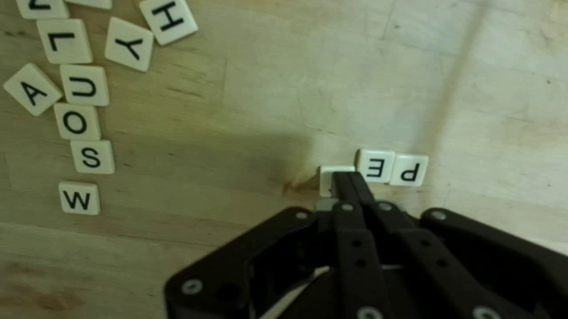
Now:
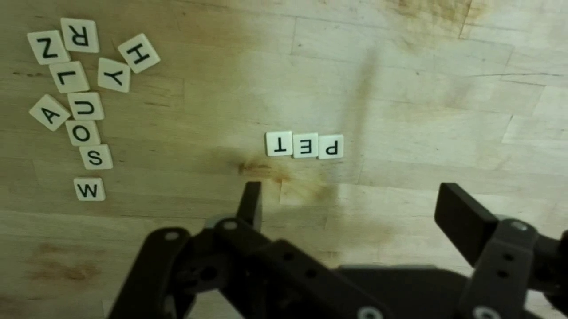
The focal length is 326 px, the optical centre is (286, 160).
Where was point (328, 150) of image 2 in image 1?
[404, 175]
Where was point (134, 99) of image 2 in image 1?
[154, 82]
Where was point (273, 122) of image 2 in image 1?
[340, 131]
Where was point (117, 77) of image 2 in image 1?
[133, 47]
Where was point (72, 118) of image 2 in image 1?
[63, 100]
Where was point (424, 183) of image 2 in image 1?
[521, 227]
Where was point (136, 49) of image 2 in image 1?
[166, 10]
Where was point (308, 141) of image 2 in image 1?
[380, 161]
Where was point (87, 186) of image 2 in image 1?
[76, 194]
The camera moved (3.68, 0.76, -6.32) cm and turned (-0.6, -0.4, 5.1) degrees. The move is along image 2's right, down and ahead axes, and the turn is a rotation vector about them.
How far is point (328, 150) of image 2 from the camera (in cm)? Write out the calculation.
In image 1: (404, 175)
Lens distortion: small
With the camera's turn undone = (404, 175) rotated by (0.6, 0.4, -5.1) degrees = (407, 161)
Parallax in x = 407 − 328 = 79 px
Pixels from centre = 407 − 286 = 121 px
Depth = (focal length × move right − pixels from centre × move ahead) / parallax = (326 × 3.68 − 121 × (-6.32)) / 79 = (1199.68 − (-764.72)) / 79 = 1964.4 / 79 = 24.9 cm
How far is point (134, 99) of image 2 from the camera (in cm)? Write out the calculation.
In image 1: (154, 82)
Lens distortion: small
With the camera's turn undone = (154, 82) rotated by (0.6, 0.4, -5.1) degrees = (150, 91)
Parallax in x = 150 − 134 = 16 px
Pixels from centre = 150 − 286 = -136 px
Depth = (focal length × move right − pixels from centre × move ahead) / parallax = (326 × 3.68 − (-136) × (-6.32)) / 16 = (1199.68 − 859.52) / 16 = 340.16 / 16 = 21.3 cm
